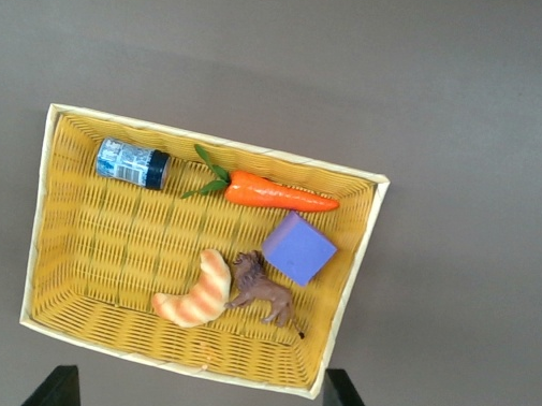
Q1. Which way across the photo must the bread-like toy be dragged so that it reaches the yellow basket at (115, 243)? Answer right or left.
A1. left

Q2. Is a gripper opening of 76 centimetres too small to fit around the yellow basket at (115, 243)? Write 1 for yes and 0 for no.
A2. 0

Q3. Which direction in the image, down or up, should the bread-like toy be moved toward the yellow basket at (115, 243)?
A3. up

